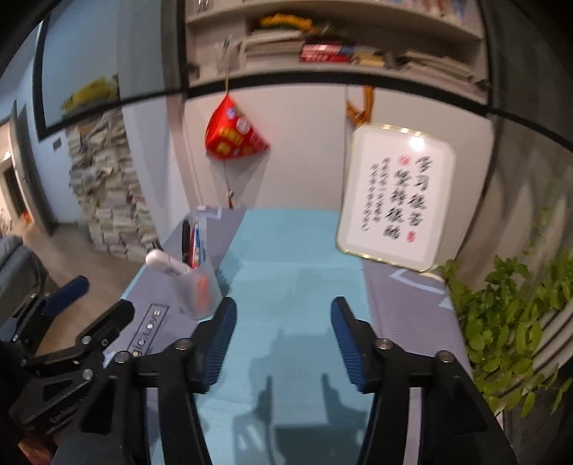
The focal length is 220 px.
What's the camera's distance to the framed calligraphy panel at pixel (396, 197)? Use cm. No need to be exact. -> 34 cm
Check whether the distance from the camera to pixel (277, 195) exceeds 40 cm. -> yes
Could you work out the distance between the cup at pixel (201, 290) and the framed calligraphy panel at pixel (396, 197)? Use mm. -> 343 mm
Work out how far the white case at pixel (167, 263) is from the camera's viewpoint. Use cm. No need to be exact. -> 24 cm
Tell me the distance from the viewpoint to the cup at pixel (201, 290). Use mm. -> 275 mm
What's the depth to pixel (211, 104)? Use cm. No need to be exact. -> 57 cm
